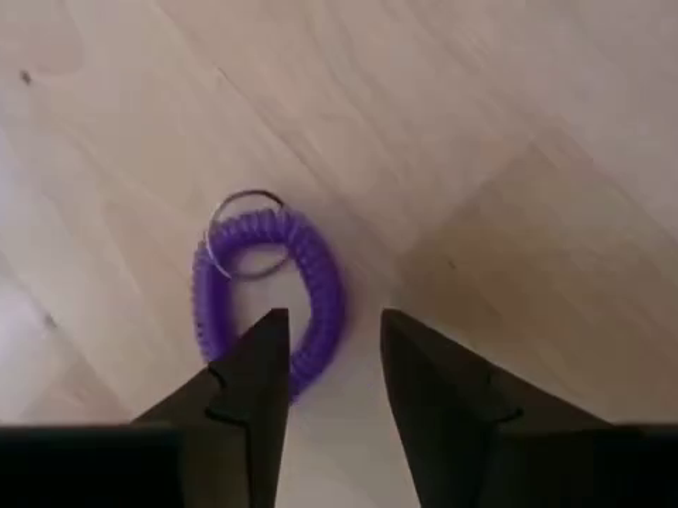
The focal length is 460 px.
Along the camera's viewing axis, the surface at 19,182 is fourteen centimetres out.
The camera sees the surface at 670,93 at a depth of ten centimetres.
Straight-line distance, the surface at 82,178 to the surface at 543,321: thirteen centimetres.
